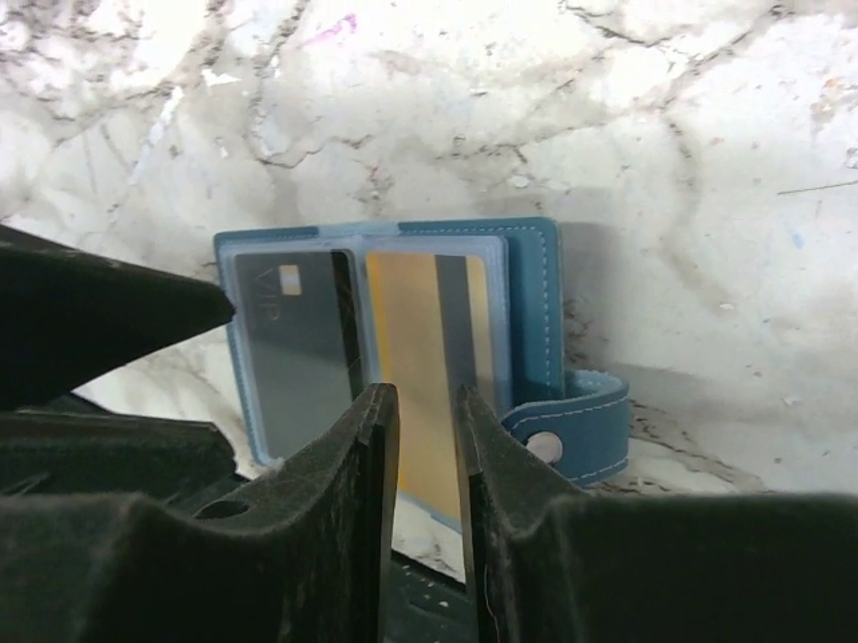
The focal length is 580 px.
- If the dark grey credit card @ (294, 284) were pushed to the left in the image, would it end up nearer the photo's centre?
1) yes 2) no
- 2)
- Turning the photo 90 degrees so its left edge becomes the bottom, would the dark grey credit card @ (294, 284) be below or above the gripper?
1) below 2) above
- 1)
